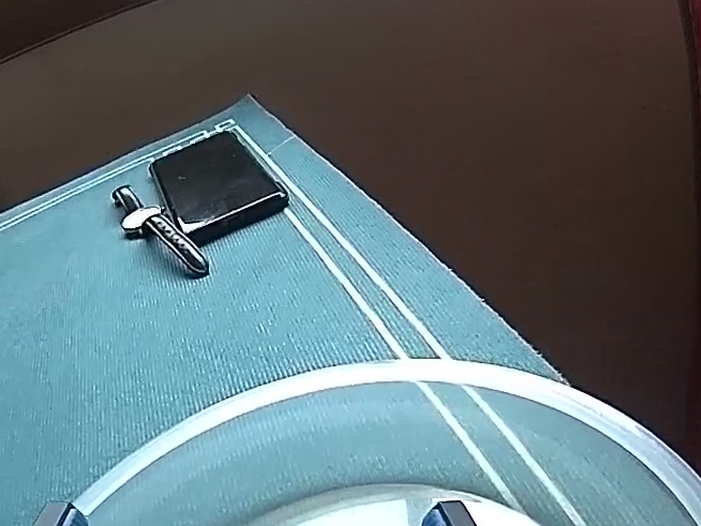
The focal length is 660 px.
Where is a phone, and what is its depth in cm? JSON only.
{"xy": [215, 188], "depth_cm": 45.4}
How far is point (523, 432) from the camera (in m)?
0.209
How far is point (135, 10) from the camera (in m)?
0.707
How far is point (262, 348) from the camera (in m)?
0.315
